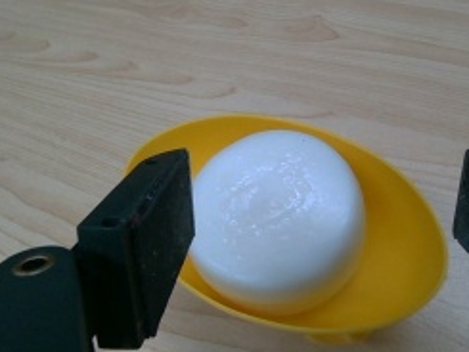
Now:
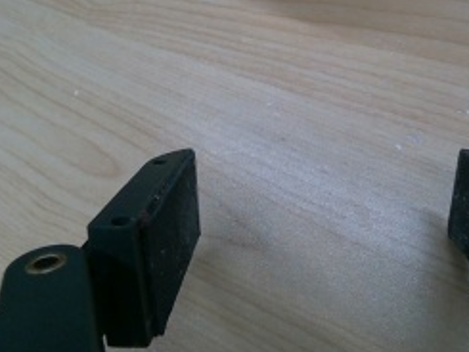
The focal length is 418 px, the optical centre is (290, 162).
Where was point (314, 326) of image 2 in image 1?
out of view
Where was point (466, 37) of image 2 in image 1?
out of view
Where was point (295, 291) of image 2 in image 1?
out of view
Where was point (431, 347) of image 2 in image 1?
out of view
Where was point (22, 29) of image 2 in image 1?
out of view
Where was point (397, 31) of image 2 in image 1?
out of view
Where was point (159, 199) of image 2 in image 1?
on the gripper
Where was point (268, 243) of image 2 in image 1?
out of view
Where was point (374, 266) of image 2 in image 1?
out of view
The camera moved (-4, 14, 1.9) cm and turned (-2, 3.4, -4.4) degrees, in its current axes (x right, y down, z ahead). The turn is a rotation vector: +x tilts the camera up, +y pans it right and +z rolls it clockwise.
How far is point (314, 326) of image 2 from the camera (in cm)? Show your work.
Same point in image 1: out of view, so can't triangulate
Estimated depth ≈ 9.9 cm
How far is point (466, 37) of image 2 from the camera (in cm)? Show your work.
Same point in image 1: out of view, so can't triangulate
Estimated depth ≈ 14.3 cm
